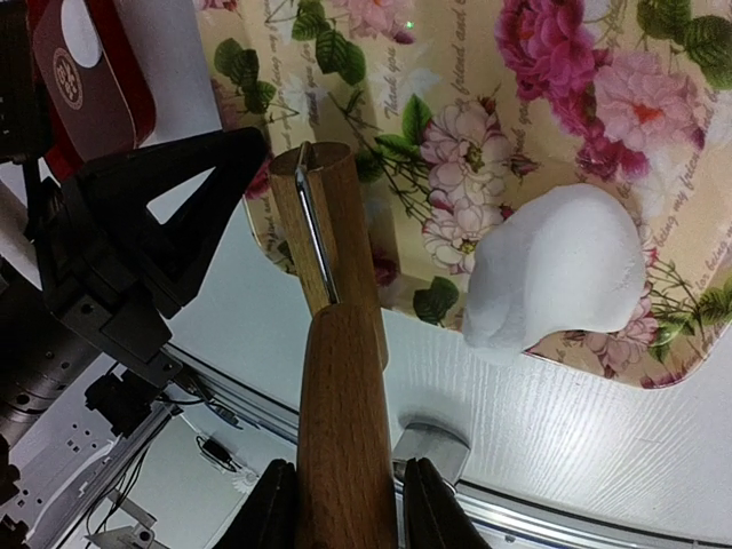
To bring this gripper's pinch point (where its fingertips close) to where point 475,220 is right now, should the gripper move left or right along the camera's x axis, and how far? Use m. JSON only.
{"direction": "right", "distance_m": 0.042}

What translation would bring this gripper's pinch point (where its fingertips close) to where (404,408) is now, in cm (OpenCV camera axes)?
(3.1, 4.5, 17.9)

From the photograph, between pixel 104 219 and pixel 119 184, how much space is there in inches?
0.55

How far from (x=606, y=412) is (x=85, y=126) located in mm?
414

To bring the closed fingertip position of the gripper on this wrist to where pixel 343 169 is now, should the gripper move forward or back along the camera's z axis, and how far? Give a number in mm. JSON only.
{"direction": "forward", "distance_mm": 28}

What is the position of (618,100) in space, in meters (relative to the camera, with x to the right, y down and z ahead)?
(0.074, -0.050, 0.088)

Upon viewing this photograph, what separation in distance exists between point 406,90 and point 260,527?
131 millimetres

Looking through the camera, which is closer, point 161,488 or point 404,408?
point 404,408

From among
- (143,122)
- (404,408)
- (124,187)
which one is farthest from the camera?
(404,408)

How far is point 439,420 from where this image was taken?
0.259 metres

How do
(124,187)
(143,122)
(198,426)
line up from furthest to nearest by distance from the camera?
(198,426)
(143,122)
(124,187)

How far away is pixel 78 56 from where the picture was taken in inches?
7.62

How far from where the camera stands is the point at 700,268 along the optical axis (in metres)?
0.101

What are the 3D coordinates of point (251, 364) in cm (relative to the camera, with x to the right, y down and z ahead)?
(-10.6, 8.9, 37.8)

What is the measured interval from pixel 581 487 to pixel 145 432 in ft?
2.659

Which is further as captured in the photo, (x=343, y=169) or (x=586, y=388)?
(x=586, y=388)

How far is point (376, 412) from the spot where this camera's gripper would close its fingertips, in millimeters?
16

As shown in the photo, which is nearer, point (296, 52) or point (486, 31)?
point (486, 31)

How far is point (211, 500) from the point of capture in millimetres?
1178

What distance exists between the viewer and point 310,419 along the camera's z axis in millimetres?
96

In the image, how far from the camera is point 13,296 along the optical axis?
10.9cm

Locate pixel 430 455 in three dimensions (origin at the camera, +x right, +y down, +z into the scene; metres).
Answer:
(0.051, 0.126, 0.254)

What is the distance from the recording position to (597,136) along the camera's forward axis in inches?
3.88

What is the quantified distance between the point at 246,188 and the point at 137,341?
8.3 centimetres

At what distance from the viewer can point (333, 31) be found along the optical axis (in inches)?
4.77

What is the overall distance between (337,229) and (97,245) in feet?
0.254

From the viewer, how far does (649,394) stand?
148mm
